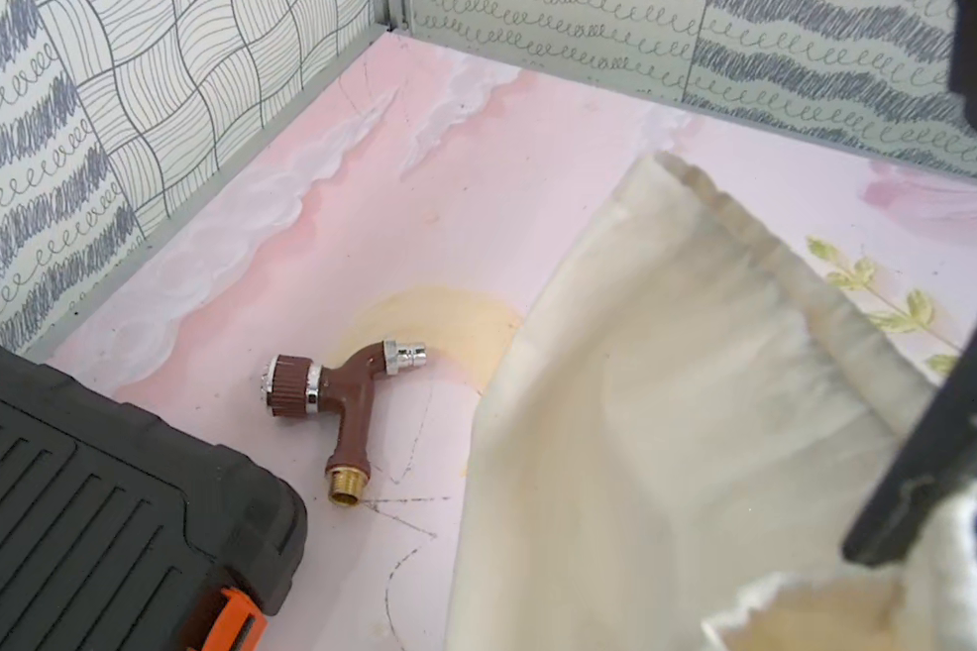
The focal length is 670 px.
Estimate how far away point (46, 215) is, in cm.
49.5
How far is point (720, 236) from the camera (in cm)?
14.8
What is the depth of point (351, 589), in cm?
37.9
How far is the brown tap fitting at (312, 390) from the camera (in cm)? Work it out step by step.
Real size ≈ 7.3 cm
Endpoints: (267, 369), (371, 419)
Size in the image = √((371 - 267)² + (419 - 369)²) = 115 px
Distance = focal length × real size / size in the image = 670 × 7.3 / 115 = 42.5 cm
